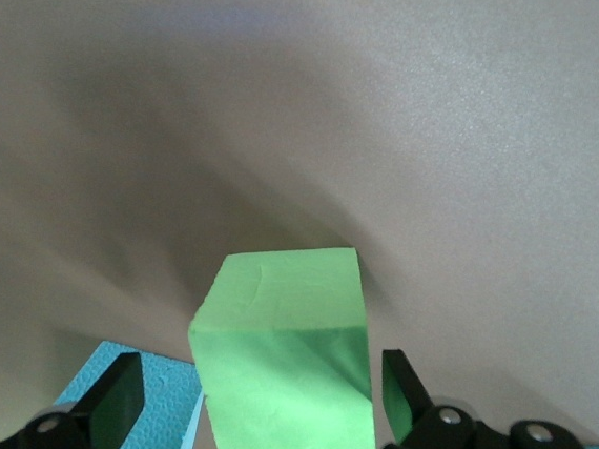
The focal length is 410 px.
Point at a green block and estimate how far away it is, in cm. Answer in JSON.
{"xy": [280, 324], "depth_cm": 12.5}
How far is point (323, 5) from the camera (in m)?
0.15
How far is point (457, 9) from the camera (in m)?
0.14
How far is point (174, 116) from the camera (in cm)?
16.7
